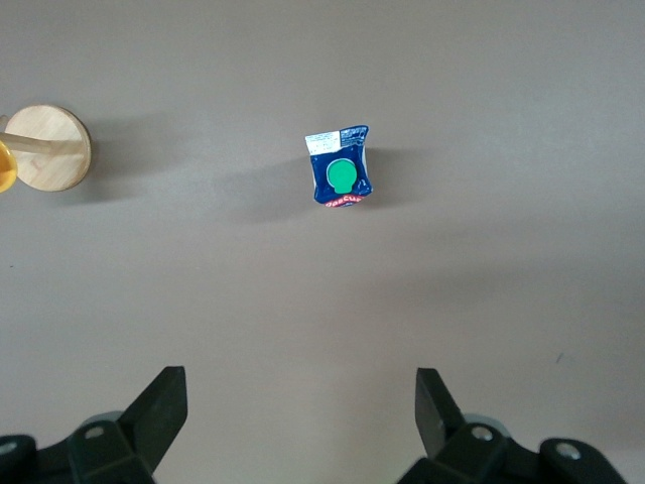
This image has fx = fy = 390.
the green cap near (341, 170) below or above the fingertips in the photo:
above
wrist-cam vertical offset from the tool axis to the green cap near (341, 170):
up 4.7 in
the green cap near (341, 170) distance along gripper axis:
10.6 in
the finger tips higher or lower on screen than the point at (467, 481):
higher
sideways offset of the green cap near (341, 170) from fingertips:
right 1.0 in
